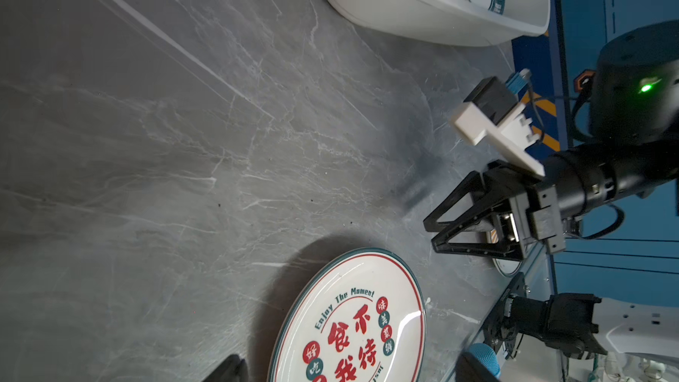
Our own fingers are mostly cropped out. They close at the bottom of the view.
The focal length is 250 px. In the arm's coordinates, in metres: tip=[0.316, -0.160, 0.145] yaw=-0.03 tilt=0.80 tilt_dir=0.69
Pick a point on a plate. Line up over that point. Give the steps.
Plate: pixel (351, 342)
Where the gripper would land: (241, 296)
Error right in the image ≈ 0.107 m
Error up in the image ≈ -0.059 m
Image right, in the arm's axes = (cos(yaw), sin(yaw)) = (cos(-0.03), sin(-0.03)) = (1.000, -0.030)
Image up, in the arm's axes = (-sin(yaw), cos(yaw)) = (0.030, 1.000)
Move = error right · image right + error up · image up = 0.107 · (1.000, -0.030) + (-0.059) · (0.030, 1.000) = (0.105, -0.062) m
Target = tip + move = (0.316, -0.160) + (0.105, -0.062) = (0.421, -0.222) m
Distance to move = √(0.105² + (-0.062)²) = 0.122 m
Already lined up (within 0.02 m)? 0.122 ≥ 0.02, so no
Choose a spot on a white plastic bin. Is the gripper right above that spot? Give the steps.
White plastic bin: pixel (457, 22)
Where the gripper would land: (241, 296)
Error right in the image ≈ 0.192 m
Error up in the image ≈ 0.252 m
Image right, in the arm's axes = (cos(yaw), sin(yaw)) = (cos(-0.03), sin(-0.03)) = (1.000, -0.030)
Image up, in the arm's axes = (-sin(yaw), cos(yaw)) = (0.030, 1.000)
Move = error right · image right + error up · image up = 0.192 · (1.000, -0.030) + 0.252 · (0.030, 1.000) = (0.200, 0.246) m
Target = tip + move = (0.316, -0.160) + (0.200, 0.246) = (0.516, 0.086) m
Distance to move = √(0.200² + 0.246²) = 0.317 m
Lined up (within 0.02 m)? 0.317 ≥ 0.02, so no
